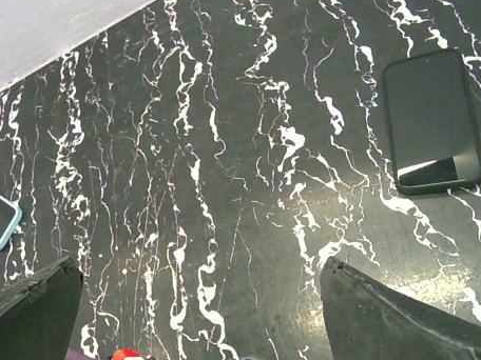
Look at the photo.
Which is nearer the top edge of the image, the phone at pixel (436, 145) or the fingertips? the phone at pixel (436, 145)
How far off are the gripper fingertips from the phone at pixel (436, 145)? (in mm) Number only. 342
